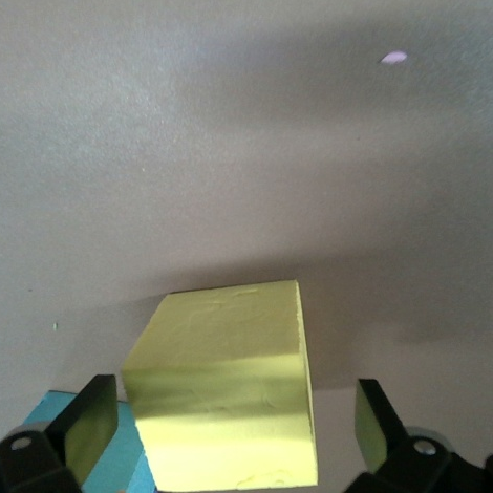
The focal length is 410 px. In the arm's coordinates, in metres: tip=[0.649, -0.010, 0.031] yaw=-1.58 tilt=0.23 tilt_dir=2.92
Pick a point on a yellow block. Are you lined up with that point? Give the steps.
Yellow block: pixel (229, 409)
Going straight down, the gripper lands at: (236, 399)
Gap right in the picture ≈ 0.000 m
Gap up in the picture ≈ 0.012 m, after correcting for the viewing angle (in raw pixels, the point is below the landing spot)
Picture right, in the arm's axes = (cos(yaw), sin(yaw)) = (cos(-1.58), sin(-1.58)) = (-0.009, -1.000)
Picture up, in the arm's axes = (-sin(yaw), cos(yaw)) = (1.000, -0.009)
Move = gap right × picture right + gap up × picture up = 0.000 × (-0.009, -1.000) + 0.012 × (1.000, -0.009) = (0.012, 0.000) m
Goal = tip + move = (0.649, -0.010) + (0.012, 0.000) = (0.661, -0.010) m
Length of the move = √(0.012² + 0.000²) = 0.012 m
Lined up (within 0.02 m)? 0.012 < 0.02, so yes
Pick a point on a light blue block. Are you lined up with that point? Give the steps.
Light blue block: pixel (119, 457)
Going straight down, the gripper lands at: (236, 399)
Gap right in the picture ≈ -0.058 m
Gap up in the picture ≈ -0.041 m
Picture right, in the arm's axes = (cos(yaw), sin(yaw)) = (cos(-1.58), sin(-1.58)) = (-0.009, -1.000)
Picture up, in the arm's axes = (-sin(yaw), cos(yaw)) = (1.000, -0.009)
Move = gap right × picture right + gap up × picture up = -0.058 × (-0.009, -1.000) + (-0.041) × (1.000, -0.009) = (-0.040, 0.058) m
Goal = tip + move = (0.649, -0.010) + (-0.040, 0.058) = (0.609, 0.048) m
Length of the move = √((-0.040)² + 0.058²) = 0.070 m
Lined up (within 0.02 m)? 0.070 ≥ 0.02, so no
